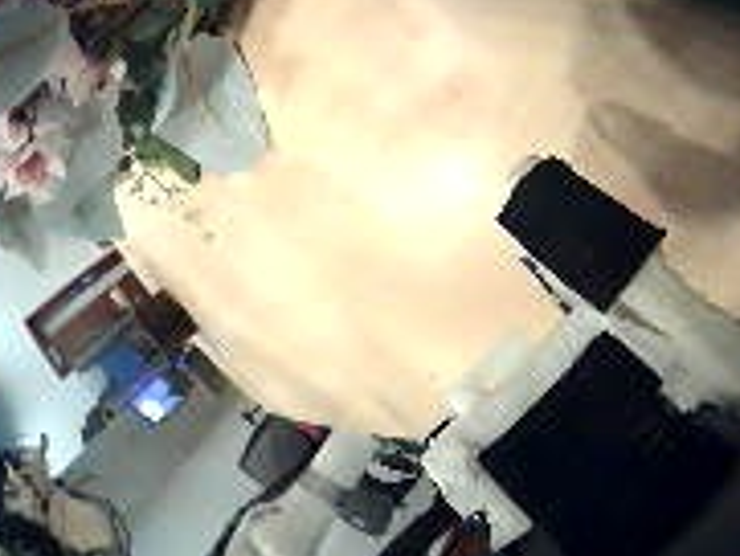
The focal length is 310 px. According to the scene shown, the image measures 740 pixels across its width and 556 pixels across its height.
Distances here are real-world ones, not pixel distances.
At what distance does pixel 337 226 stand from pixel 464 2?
0.122m

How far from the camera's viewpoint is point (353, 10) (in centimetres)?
8.1

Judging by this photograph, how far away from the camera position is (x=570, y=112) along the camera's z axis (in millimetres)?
73

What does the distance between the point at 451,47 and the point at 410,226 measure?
0.078 meters

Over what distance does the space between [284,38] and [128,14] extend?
0.065 m

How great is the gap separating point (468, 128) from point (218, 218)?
0.213m

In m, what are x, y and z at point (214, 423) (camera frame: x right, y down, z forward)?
(-1.327, 1.319, 2.497)

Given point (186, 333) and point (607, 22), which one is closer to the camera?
point (607, 22)

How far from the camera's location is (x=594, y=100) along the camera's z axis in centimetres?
6.6

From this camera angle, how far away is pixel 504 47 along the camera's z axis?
2.72 inches

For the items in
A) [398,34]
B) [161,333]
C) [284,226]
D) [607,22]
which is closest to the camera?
[607,22]

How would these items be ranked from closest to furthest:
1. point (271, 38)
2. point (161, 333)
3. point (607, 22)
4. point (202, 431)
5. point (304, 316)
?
point (607, 22) → point (271, 38) → point (304, 316) → point (161, 333) → point (202, 431)

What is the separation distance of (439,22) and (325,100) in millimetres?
58

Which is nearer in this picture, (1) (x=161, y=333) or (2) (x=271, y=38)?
(2) (x=271, y=38)

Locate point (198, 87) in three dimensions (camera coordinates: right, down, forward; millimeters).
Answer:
(-80, -80, 110)

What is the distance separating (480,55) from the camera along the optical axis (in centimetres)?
7.4

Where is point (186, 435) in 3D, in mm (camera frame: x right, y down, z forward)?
(-1549, 1429, 2362)

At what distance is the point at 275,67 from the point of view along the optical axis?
0.113 m

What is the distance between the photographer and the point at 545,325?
0.451ft

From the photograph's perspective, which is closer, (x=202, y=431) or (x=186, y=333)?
(x=186, y=333)

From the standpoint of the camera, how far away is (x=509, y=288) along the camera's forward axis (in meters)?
0.134

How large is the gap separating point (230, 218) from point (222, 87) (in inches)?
4.62

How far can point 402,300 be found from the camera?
0.179 m
